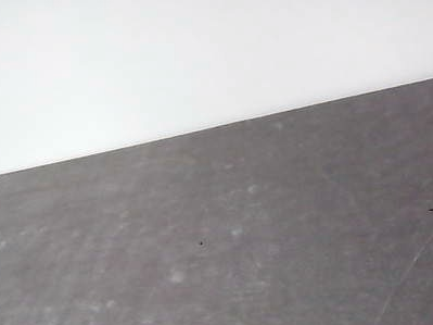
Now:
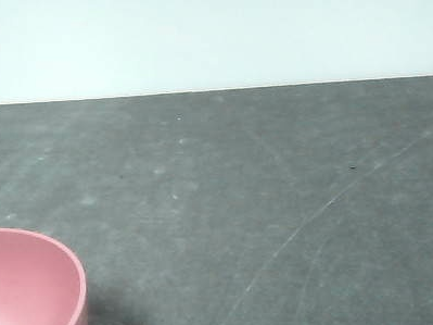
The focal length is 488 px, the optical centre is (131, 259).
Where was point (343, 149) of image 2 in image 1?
[419, 184]
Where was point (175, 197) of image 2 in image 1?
[259, 265]
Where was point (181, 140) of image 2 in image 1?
[251, 189]
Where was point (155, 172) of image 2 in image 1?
[233, 233]
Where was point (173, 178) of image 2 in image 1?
[252, 241]
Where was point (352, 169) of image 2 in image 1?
[431, 211]
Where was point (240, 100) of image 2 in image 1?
[300, 125]
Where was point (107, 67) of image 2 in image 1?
[162, 111]
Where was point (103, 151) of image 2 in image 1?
[177, 211]
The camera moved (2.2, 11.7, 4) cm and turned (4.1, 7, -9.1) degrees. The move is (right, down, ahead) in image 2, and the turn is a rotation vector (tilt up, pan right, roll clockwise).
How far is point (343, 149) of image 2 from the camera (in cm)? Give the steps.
In image 1: (419, 184)
Lens distortion: small
Corrected for the turn = (419, 184) rotated by (-4.1, -7, 9.1) degrees = (348, 262)
Parallax in y = 262 - 149 = 113 px
Pixels from centre = 262 - 259 = 3 px
Depth = (focal length * move down - pixels from centre * move ahead) / parallax = (488 * 11.7 - 3 * 4) / 113 = (5709.6 - 12) / 113 = 5697.6 / 113 = 50.4 cm
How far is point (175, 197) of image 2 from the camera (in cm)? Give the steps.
In image 1: (259, 265)
Lens distortion: small
Corrected for the turn = (259, 265) rotated by (-4.1, -7, 9.1) degrees = (192, 315)
Parallax in y = 315 - 197 = 118 px
Pixels from centre = 315 - 259 = 56 px
Depth = (focal length * move down - pixels from centre * move ahead) / parallax = (488 * 11.7 - 56 * 4) / 118 = (5709.6 - 224) / 118 = 5485.6 / 118 = 46.5 cm
